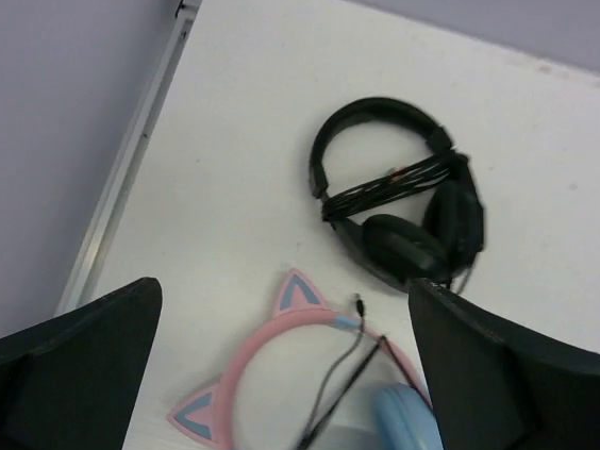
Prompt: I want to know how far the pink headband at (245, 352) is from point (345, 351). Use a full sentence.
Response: The distance of the pink headband at (245, 352) from point (345, 351) is about 98 mm.

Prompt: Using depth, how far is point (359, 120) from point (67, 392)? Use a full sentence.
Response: Point (359, 120) and point (67, 392) sit about 417 mm from each other.

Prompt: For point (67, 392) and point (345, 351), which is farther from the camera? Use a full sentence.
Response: Of point (67, 392) and point (345, 351), the more remote from the camera is point (345, 351).

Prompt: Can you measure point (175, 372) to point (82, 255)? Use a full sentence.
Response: The direct distance between point (175, 372) and point (82, 255) works out to 147 mm.

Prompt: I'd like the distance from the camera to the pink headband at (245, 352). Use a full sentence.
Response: In camera coordinates, the pink headband at (245, 352) has a depth of 372 mm.

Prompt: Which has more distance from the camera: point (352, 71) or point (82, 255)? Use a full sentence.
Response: When point (82, 255) and point (352, 71) are compared by camera distance, the farther is point (352, 71).

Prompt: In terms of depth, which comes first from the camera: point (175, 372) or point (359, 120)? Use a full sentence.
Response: Of point (175, 372) and point (359, 120), the one in front from the camera's view is point (175, 372).

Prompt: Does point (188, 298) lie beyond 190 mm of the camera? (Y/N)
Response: Y.

